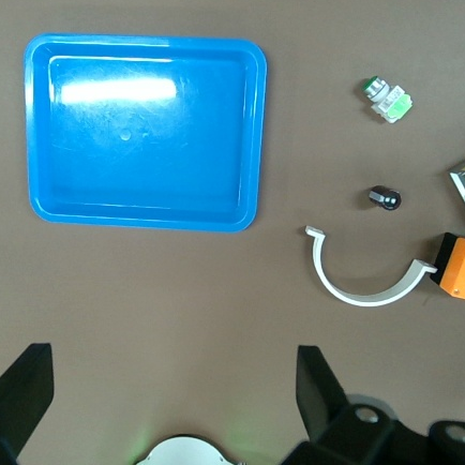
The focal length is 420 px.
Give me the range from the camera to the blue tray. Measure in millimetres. 603 millimeters
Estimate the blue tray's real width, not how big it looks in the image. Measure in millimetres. 331 millimeters
